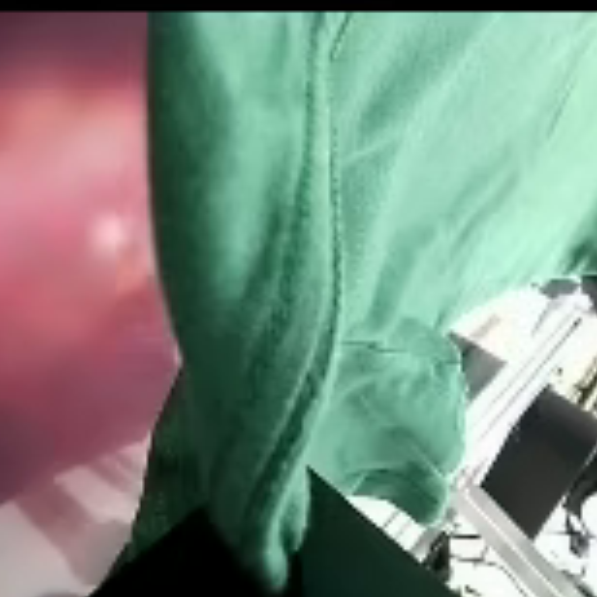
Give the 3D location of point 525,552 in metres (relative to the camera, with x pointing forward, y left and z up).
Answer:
(0.677, -0.166, -0.186)

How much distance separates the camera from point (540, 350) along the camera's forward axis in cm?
89.3

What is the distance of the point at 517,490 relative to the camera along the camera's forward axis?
84.2 centimetres

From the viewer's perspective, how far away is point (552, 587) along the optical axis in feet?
2.162

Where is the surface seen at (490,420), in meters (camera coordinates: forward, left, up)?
(0.779, -0.160, -0.102)

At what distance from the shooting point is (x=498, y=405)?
0.793 metres

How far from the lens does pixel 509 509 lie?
0.850 m

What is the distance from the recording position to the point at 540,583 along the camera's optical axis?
659mm

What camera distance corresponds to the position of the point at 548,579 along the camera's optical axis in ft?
2.180

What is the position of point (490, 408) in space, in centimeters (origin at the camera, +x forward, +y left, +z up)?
(77.9, -16.0, -9.3)

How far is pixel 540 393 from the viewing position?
862 mm

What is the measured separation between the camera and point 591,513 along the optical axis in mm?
831
